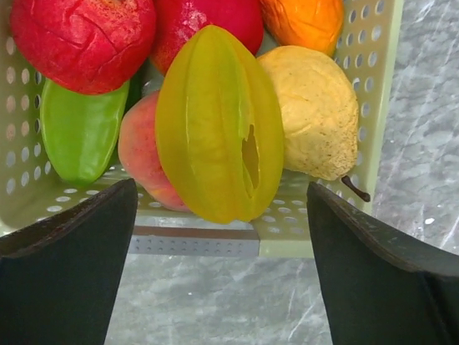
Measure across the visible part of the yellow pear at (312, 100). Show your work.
Physical span: about 8.1 cm
Edges: (299, 46), (332, 180)
Span in pixels = sqrt((332 - 299)^2 + (180 - 46)^2) = 138 px
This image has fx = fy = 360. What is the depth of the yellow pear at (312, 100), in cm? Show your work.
Distance = focal length * physical span / span in pixels = 360 * 8.1 / 138 = 21.1 cm
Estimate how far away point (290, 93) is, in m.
0.194
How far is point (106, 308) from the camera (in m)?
0.116
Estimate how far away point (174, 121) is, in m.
0.162
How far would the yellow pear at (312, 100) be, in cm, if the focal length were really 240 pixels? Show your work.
Distance = focal length * physical span / span in pixels = 240 * 8.1 / 138 = 14.1 cm
